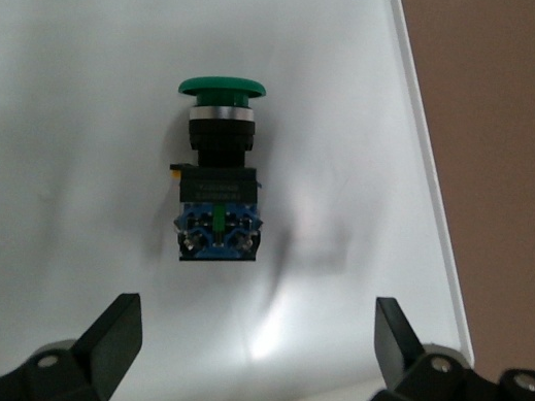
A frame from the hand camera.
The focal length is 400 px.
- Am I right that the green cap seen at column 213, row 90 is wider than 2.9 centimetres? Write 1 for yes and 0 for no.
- 0
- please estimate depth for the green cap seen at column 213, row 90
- about 17.1 centimetres
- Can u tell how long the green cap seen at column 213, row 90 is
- about 3.7 centimetres
